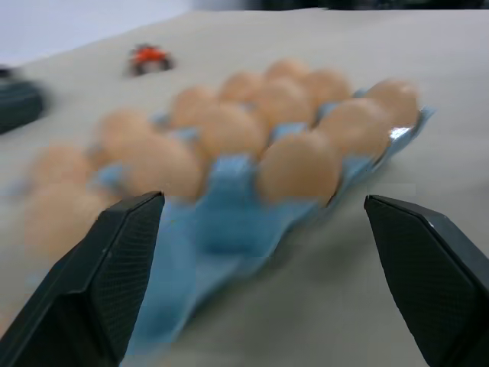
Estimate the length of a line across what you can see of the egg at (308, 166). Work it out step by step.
Actual size ≈ 3.8 cm
Edge pixels: (259, 166), (340, 167)
Apparent size = sqrt((340 - 259)^2 + (167 - 166)^2) = 81 px
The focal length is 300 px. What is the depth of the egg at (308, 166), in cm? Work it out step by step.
Depth = focal length * actual size / apparent size = 300 * 3.8 / 81 = 14.1 cm
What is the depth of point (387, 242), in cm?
8.8
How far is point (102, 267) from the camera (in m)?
0.061
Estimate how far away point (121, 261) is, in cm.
6.8
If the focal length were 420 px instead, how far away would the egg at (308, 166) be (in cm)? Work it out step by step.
Depth = focal length * actual size / apparent size = 420 * 3.8 / 81 = 19.7 cm
